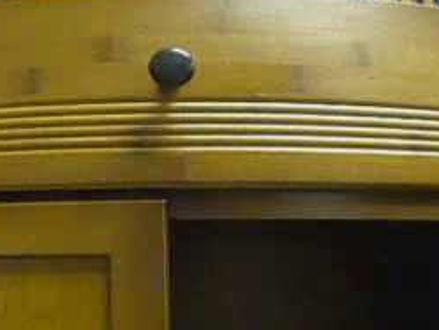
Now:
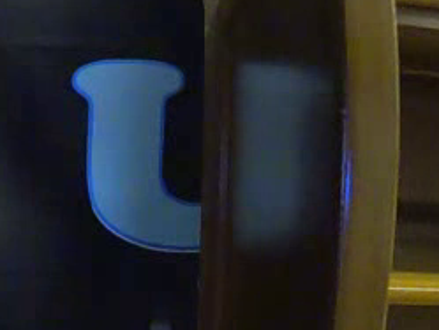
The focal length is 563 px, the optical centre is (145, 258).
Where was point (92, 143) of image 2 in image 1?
out of view
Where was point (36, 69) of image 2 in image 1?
out of view
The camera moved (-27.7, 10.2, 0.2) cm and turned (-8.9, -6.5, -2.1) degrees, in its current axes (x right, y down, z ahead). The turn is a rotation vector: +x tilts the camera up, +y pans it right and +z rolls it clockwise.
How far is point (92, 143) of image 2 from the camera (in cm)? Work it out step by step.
In image 1: out of view, so can't triangulate
Depth ≈ 81.5 cm
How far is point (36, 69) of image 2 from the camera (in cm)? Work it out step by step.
In image 1: out of view, so can't triangulate
Depth ≈ 78.4 cm
